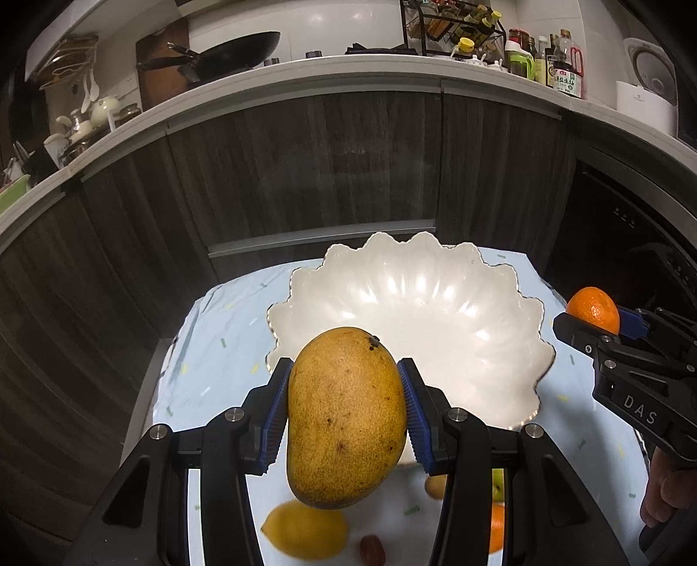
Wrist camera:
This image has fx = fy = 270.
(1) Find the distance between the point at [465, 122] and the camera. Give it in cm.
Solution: Estimated at 43.9 centimeters.
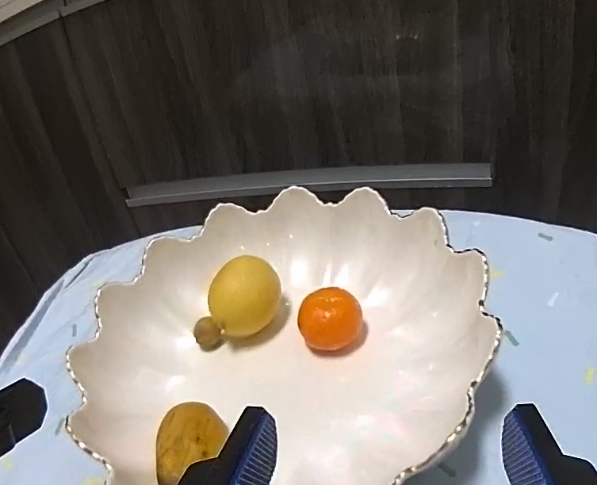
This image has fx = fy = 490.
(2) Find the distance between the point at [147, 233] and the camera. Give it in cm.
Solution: Estimated at 83.4 centimeters.
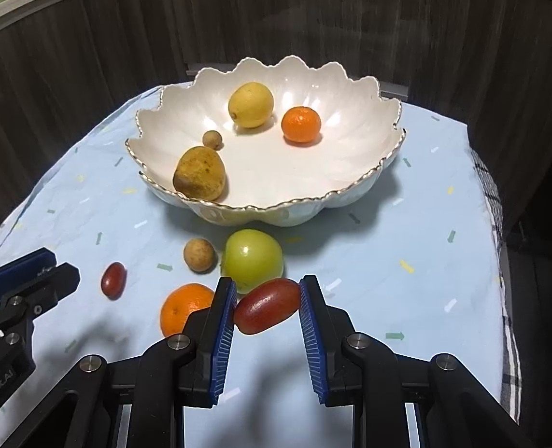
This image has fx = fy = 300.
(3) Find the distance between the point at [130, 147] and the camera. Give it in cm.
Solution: Estimated at 25.1 centimeters.
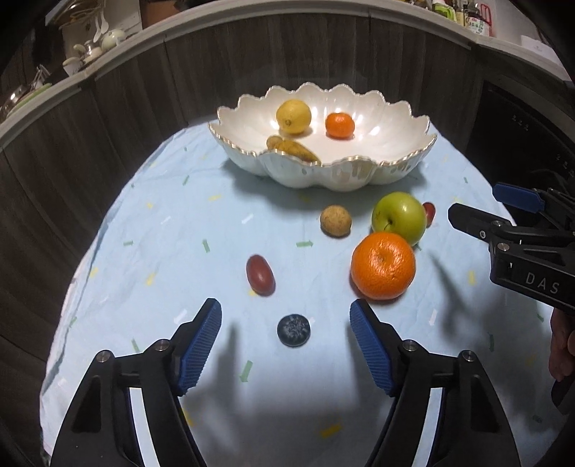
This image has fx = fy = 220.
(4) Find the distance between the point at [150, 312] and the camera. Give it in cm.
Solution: Estimated at 15.1 centimeters.
